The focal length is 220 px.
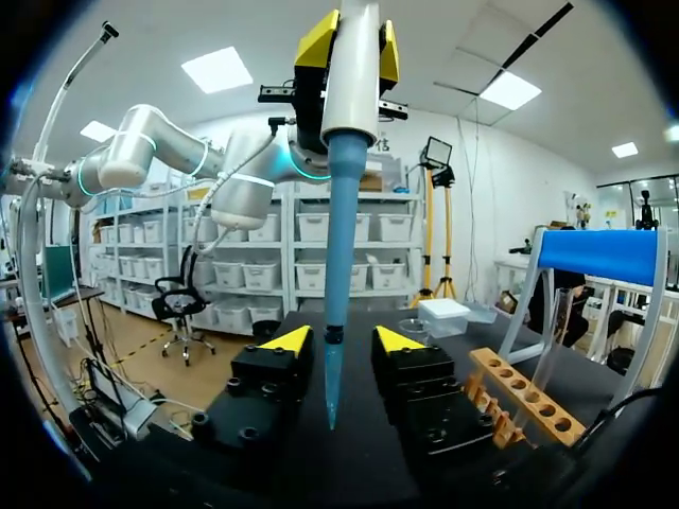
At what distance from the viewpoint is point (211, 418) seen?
0.05 metres

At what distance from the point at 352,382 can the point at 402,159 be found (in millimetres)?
2443

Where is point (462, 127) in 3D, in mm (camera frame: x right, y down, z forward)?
(1565, -1591, 2354)

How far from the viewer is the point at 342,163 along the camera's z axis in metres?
0.08

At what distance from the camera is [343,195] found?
86 millimetres

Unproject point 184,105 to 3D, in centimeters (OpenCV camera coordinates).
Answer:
(-198.8, -177.4, 182.0)

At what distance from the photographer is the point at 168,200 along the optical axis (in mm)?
1796

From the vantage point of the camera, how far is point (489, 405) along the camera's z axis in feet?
0.53

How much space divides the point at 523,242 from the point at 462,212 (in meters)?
1.20

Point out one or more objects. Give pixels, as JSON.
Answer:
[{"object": "clear test tube", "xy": [544, 366]}, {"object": "rack", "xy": [525, 398]}]

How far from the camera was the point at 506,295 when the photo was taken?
1880mm

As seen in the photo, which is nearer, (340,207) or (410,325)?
(340,207)

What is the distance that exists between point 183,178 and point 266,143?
2.23 m

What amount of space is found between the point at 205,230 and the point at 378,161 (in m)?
1.92

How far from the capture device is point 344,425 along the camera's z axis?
0.760 feet

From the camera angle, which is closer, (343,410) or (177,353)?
(343,410)

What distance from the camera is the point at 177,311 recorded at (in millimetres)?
1268

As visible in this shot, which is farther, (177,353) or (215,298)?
(215,298)
